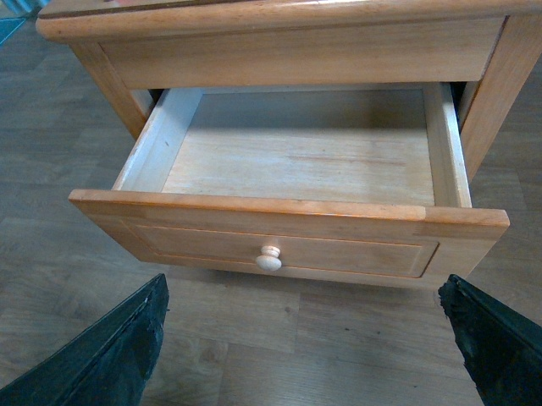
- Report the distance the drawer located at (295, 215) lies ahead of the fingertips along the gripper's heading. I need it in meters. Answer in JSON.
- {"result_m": 0.152}
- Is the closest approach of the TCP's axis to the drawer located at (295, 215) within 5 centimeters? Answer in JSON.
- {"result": false}
